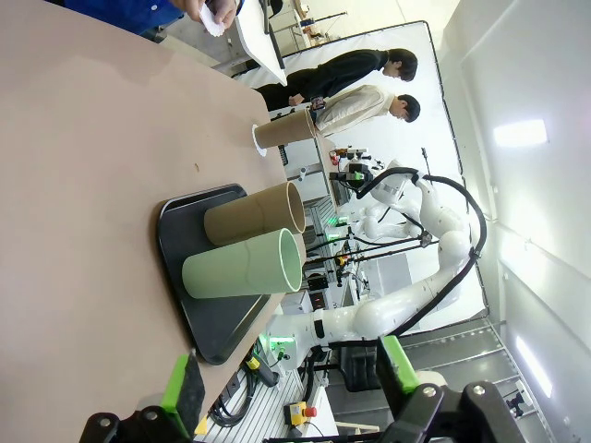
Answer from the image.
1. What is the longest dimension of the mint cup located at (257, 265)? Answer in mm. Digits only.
166
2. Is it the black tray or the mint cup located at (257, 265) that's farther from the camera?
black tray
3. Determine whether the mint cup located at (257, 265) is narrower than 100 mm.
yes
